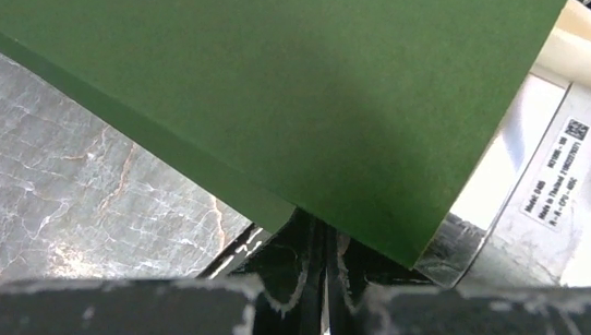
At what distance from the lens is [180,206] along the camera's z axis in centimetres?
32.2

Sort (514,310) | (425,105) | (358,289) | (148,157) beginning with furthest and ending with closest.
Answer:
(148,157) → (425,105) → (358,289) → (514,310)

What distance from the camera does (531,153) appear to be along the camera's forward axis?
3.23 inches

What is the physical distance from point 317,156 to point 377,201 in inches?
0.58

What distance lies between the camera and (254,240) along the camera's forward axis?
35.2 centimetres

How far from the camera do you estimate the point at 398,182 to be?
90mm

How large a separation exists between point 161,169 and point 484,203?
0.257m

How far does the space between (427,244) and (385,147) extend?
0.020 m

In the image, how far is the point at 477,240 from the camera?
0.080 m

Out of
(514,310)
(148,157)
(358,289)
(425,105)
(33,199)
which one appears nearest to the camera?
(514,310)

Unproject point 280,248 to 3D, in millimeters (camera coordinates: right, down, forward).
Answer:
(-3, 15, 93)

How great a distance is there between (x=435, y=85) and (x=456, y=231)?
29mm

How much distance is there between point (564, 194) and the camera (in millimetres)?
78

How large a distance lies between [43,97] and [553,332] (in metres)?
0.291

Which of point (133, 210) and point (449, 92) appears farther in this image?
point (133, 210)

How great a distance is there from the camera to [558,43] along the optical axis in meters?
0.089

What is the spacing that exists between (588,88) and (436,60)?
0.029m

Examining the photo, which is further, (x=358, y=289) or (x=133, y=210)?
(x=133, y=210)

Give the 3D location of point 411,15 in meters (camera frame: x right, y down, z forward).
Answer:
(0.024, -0.031, 0.092)

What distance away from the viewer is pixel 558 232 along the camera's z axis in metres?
0.076

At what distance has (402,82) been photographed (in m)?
0.092

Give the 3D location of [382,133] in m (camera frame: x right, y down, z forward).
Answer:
(0.017, -0.007, 0.092)
